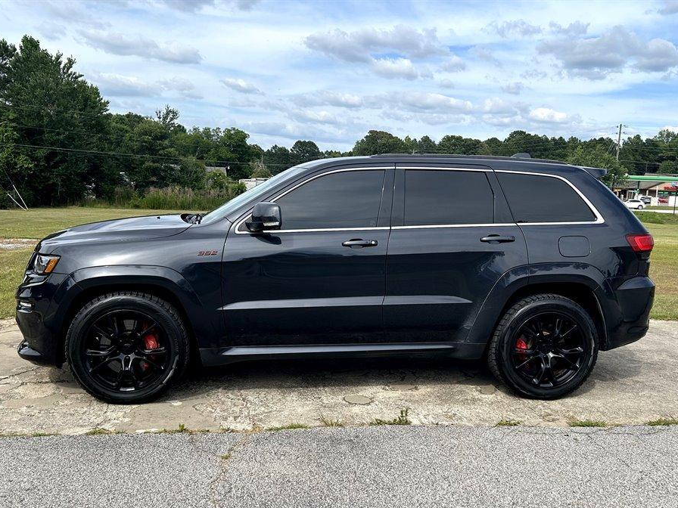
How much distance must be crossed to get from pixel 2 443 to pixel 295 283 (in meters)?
2.03

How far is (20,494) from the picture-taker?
2.84 m

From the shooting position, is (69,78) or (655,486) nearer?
(655,486)

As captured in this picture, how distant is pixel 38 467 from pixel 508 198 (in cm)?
358

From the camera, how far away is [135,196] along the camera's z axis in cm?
5254

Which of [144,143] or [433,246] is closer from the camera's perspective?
[433,246]

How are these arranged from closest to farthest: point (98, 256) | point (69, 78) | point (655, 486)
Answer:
point (655, 486), point (98, 256), point (69, 78)

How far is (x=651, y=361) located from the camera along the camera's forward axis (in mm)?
5274

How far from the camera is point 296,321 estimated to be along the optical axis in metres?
4.09

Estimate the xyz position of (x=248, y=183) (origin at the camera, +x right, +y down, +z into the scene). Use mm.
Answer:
(-10166, -7953, 64416)

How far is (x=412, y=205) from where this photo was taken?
169 inches

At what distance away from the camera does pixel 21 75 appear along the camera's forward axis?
5797 cm

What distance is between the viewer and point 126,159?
207 feet

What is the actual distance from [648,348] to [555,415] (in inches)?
92.3

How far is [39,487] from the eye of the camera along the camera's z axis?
9.54ft

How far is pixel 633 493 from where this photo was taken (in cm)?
294

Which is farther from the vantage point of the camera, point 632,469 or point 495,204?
point 495,204

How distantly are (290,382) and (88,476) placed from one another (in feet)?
5.86

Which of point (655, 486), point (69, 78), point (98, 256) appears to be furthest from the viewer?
point (69, 78)

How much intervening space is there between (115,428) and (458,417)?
2.25 m

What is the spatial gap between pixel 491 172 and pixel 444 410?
6.06 feet

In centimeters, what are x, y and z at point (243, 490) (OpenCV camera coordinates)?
(-49, 121, 292)

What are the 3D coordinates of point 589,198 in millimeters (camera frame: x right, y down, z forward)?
(1942, -432, 4438)
